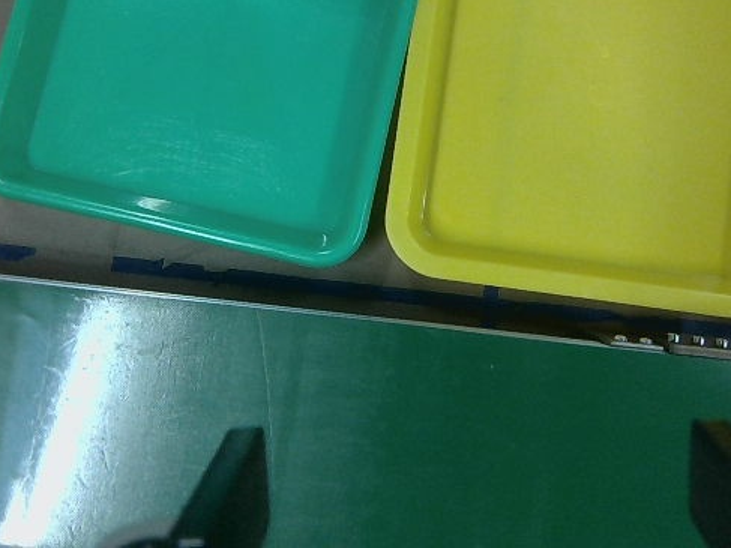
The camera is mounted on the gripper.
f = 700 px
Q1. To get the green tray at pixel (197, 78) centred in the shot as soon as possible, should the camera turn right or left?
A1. Left

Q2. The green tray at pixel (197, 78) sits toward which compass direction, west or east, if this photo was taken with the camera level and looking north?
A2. West

